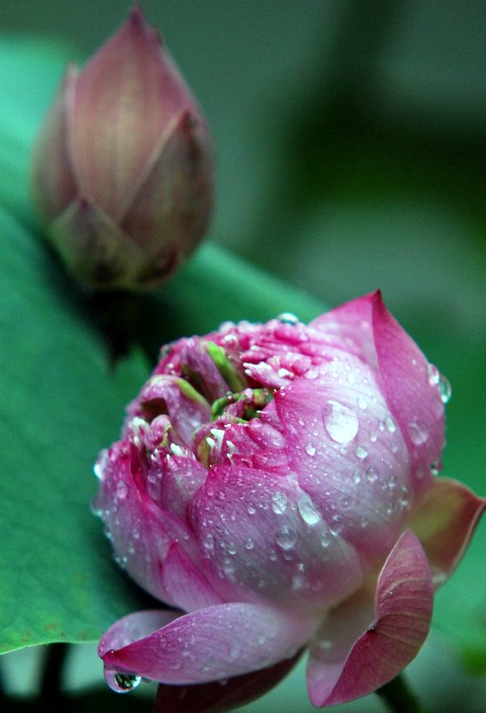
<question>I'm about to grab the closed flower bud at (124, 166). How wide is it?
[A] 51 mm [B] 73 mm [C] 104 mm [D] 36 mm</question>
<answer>[A]</answer>
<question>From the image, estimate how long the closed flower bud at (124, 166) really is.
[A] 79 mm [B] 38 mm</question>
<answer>[A]</answer>
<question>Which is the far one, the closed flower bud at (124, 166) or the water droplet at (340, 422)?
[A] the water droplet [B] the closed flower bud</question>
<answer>[B]</answer>
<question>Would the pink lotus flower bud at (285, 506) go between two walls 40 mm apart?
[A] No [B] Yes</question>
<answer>[A]</answer>
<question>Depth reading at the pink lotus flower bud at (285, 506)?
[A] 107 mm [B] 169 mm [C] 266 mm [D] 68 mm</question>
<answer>[C]</answer>
